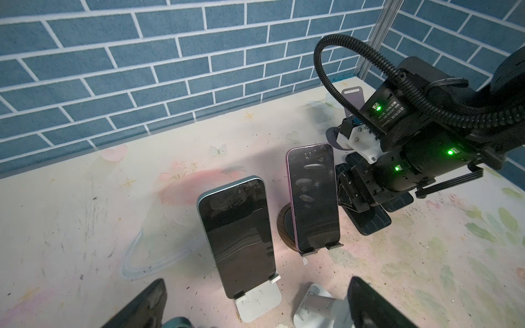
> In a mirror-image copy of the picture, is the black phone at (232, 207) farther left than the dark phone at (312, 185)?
no
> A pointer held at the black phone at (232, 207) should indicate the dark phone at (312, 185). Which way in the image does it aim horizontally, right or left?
right
